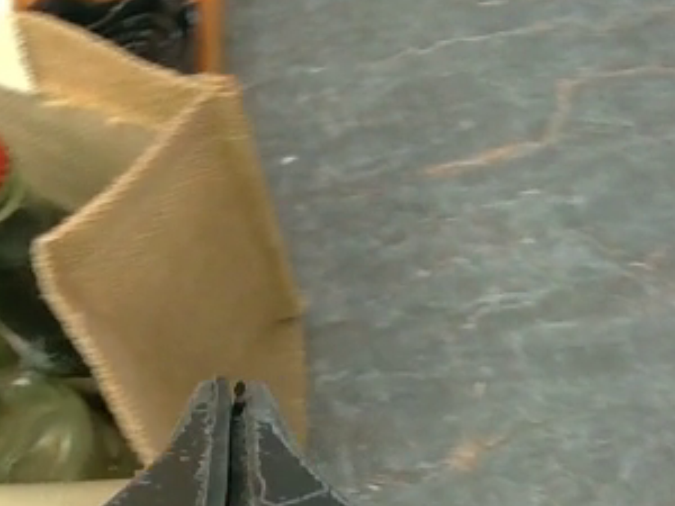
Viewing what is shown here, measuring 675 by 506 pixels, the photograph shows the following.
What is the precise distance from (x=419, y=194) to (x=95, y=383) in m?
0.228

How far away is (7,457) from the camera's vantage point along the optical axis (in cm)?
32.3

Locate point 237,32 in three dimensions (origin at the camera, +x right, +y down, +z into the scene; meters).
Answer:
(-0.065, -0.140, 0.567)

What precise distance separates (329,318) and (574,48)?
23.0 centimetres

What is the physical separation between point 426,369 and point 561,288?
89 mm

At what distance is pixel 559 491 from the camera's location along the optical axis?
1.497ft

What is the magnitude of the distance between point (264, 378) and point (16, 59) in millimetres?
225

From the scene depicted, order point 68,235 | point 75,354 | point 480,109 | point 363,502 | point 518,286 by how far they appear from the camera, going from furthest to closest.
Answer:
point 480,109
point 518,286
point 363,502
point 75,354
point 68,235

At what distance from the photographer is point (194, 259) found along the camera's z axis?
11.72 inches

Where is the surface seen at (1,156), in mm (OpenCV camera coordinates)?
(-100, -29, 254)

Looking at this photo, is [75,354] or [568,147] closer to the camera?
[75,354]

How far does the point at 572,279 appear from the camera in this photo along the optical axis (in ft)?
1.648

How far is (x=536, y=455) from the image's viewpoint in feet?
1.520

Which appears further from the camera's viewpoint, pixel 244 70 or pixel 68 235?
pixel 244 70

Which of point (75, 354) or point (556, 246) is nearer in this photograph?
point (75, 354)

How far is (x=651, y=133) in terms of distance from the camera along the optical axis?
539 mm

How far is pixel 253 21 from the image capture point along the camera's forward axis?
57.0cm

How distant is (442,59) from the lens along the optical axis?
559 mm

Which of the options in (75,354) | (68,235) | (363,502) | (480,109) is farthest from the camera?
(480,109)

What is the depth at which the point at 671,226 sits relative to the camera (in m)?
0.516

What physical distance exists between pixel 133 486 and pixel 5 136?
252 millimetres

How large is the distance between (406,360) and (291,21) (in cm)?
23.4

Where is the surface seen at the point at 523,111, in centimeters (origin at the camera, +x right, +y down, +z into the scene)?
(10.9, -8.4, 54.5)
